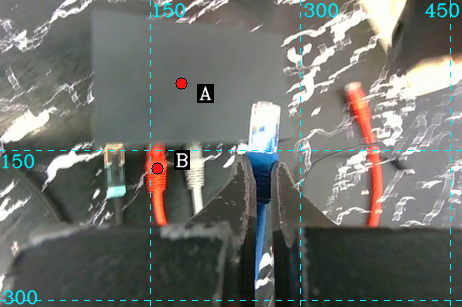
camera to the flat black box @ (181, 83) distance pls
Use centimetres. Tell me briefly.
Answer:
I'd estimate 25.5 cm.
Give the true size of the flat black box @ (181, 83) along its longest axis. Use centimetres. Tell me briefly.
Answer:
I'd guess 15.5 cm.
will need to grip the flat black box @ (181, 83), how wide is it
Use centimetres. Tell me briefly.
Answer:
About 9.5 cm.
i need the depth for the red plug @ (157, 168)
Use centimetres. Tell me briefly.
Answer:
That's 24.2 cm.
